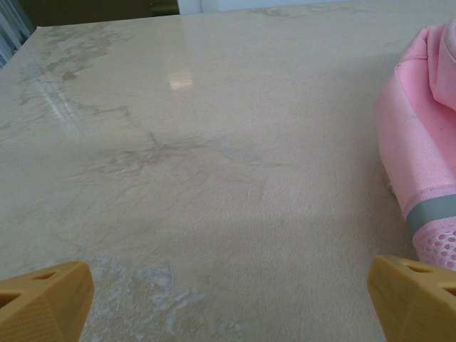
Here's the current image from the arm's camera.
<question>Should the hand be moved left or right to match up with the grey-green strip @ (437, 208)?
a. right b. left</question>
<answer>a. right</answer>
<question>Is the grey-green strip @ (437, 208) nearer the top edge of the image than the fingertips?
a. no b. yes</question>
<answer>b. yes</answer>
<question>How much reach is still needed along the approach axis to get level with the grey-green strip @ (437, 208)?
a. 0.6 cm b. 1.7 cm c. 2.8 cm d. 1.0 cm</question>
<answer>c. 2.8 cm</answer>
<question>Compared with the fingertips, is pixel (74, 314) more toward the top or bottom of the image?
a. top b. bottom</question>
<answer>b. bottom</answer>
